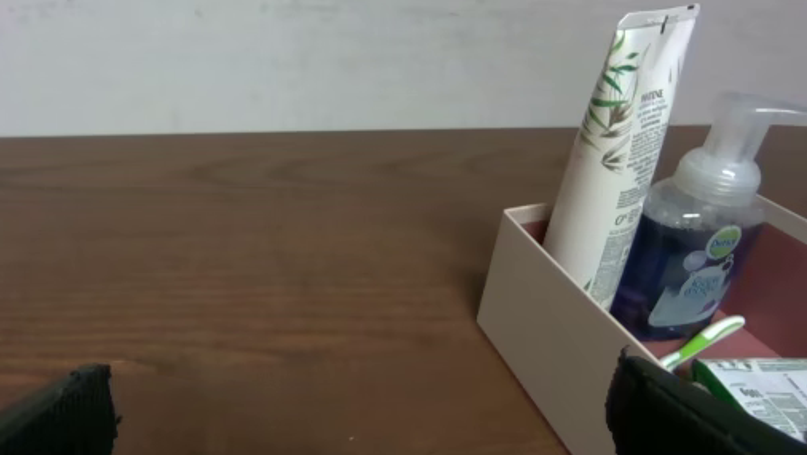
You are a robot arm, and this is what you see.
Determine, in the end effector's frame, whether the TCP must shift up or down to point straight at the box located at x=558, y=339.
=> down
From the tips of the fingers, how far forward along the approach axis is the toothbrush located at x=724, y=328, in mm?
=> roughly 213 mm
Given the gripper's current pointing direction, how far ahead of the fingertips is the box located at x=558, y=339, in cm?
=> roughly 14.1 cm
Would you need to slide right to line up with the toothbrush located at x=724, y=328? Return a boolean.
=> true
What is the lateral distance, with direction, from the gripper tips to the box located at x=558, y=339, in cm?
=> 10.9 cm to the right
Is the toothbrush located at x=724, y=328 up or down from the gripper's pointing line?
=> down
